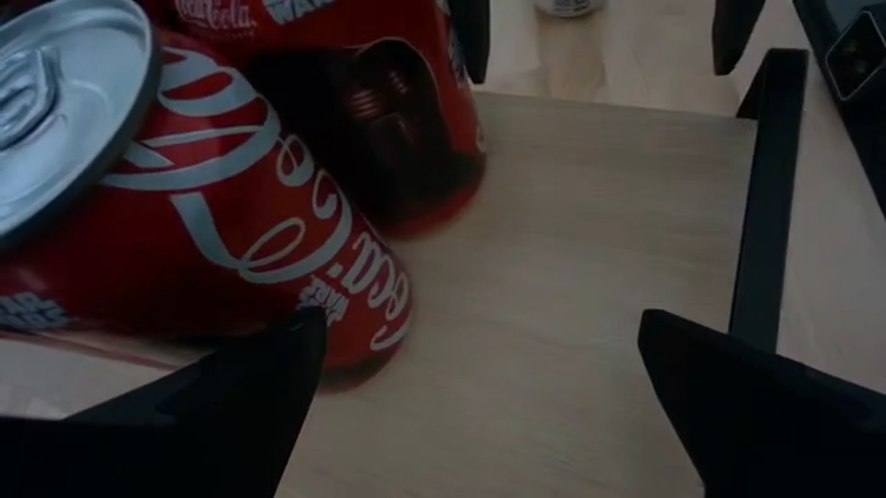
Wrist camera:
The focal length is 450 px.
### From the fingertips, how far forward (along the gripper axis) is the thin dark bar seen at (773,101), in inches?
2.1 inches

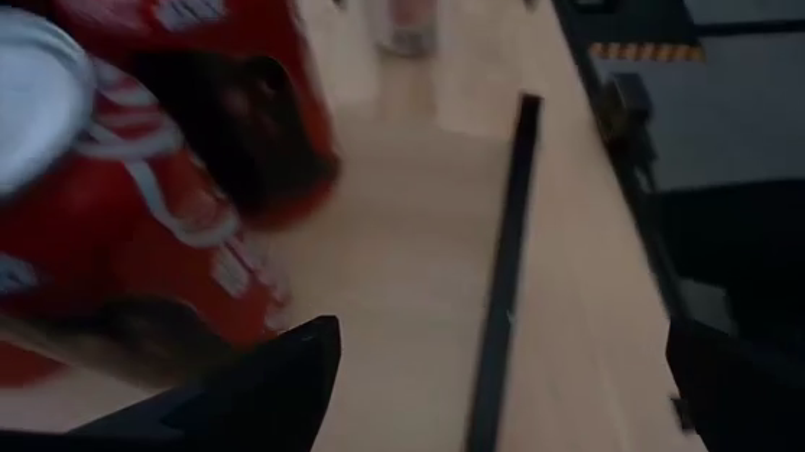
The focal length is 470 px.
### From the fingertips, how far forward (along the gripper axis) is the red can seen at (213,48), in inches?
2.6 inches

